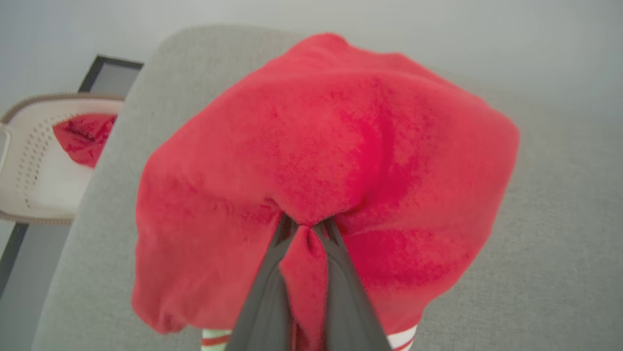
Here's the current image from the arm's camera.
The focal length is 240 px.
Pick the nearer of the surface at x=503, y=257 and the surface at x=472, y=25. The surface at x=503, y=257
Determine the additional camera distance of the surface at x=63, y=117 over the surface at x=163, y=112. 21.0 cm
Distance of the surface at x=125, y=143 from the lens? 22.8 cm
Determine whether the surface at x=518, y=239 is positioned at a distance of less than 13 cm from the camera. No
